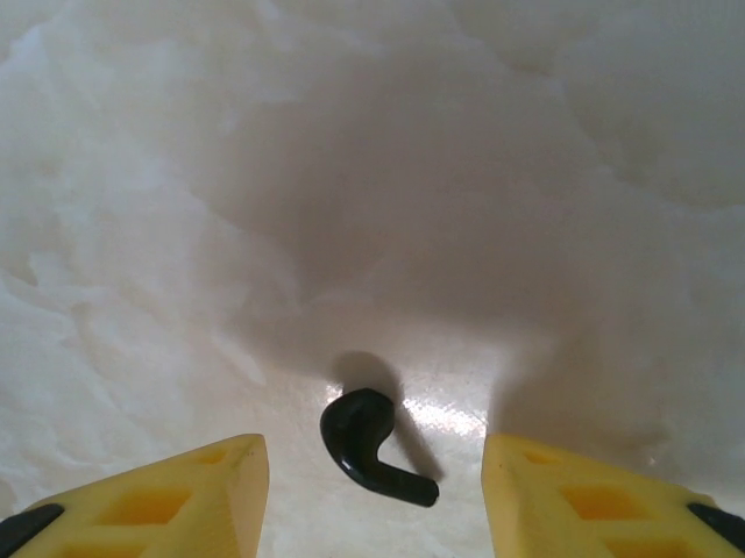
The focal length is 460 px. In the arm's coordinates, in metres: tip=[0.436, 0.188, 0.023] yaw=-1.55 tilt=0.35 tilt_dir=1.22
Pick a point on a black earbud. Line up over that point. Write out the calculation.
Black earbud: pixel (369, 448)
Spot straight below the gripper: (379, 449)
Offset right in the image ≈ -0.002 m
Offset up in the image ≈ -0.001 m
Image right, in the arm's axes = (cos(yaw), sin(yaw)) = (cos(-1.55), sin(-1.55)) = (0.021, -1.000)
Image up, in the arm's axes = (-sin(yaw), cos(yaw)) = (1.000, 0.021)
Move = offset right · image right + offset up · image up = -0.002 · (0.021, -1.000) + (-0.001) · (1.000, 0.021) = (-0.001, 0.002) m
Goal = tip + move = (0.436, 0.188) + (-0.001, 0.002) = (0.435, 0.190) m
Length of the move = √((-0.001)² + 0.002²) = 0.002 m
Lined up to begin with (within 0.02 m)? 0.002 < 0.02, so yes
